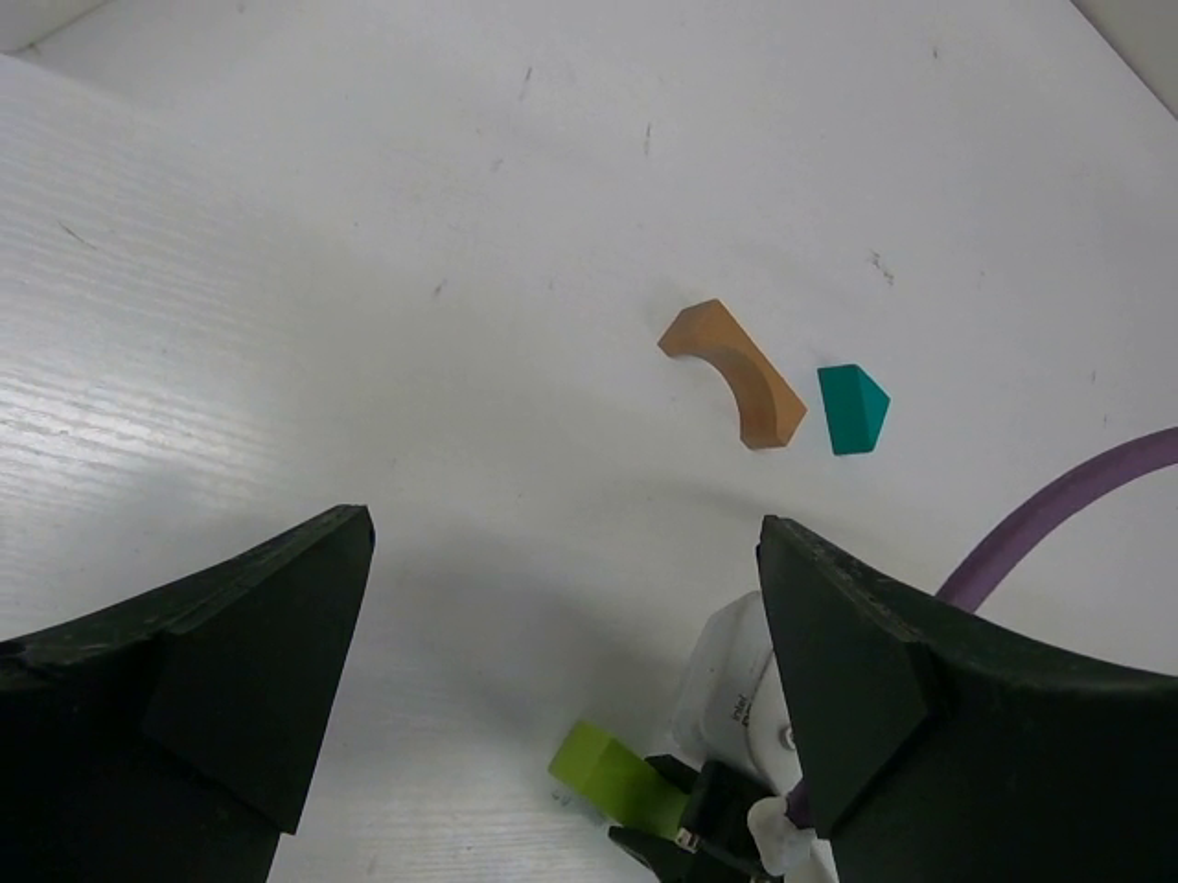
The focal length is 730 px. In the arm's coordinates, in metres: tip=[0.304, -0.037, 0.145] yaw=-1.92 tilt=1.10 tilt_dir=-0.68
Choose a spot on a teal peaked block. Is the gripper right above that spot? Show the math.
Teal peaked block: at (853, 409)
Where the gripper would land: (374, 528)
Offset right in the picture ≈ 0.241 m
Offset up in the picture ≈ 0.064 m
Picture right, in the arm's axes = (cos(yaw), sin(yaw)) = (cos(-1.92), sin(-1.92)) = (-0.342, -0.940)
Picture up, in the arm's axes = (-sin(yaw), cos(yaw)) = (0.940, -0.342)
Move = offset right * picture right + offset up * picture up = 0.241 * (-0.342, -0.940) + 0.064 * (0.940, -0.342) = (-0.022, -0.248) m
New position = tip + move = (0.304, -0.037) + (-0.022, -0.248) = (0.282, -0.285) m
Distance to move = sqrt((-0.022)^2 + (-0.248)^2) = 0.249 m
Lined up (within 0.02 m)? 0.249 >= 0.02, so no
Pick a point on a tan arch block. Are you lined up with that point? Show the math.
Tan arch block: at (735, 374)
Where the gripper would land: (374, 528)
Offset right in the picture ≈ 0.167 m
Offset up in the picture ≈ 0.076 m
Picture right, in the arm's axes = (cos(yaw), sin(yaw)) = (cos(-1.92), sin(-1.92)) = (-0.342, -0.940)
Picture up, in the arm's axes = (-sin(yaw), cos(yaw)) = (0.940, -0.342)
Move = offset right * picture right + offset up * picture up = 0.167 * (-0.342, -0.940) + 0.076 * (0.940, -0.342) = (0.014, -0.183) m
New position = tip + move = (0.304, -0.037) + (0.014, -0.183) = (0.318, -0.220) m
Distance to move = sqrt(0.014^2 + (-0.183)^2) = 0.184 m
Lined up (within 0.02 m)? 0.184 >= 0.02, so no
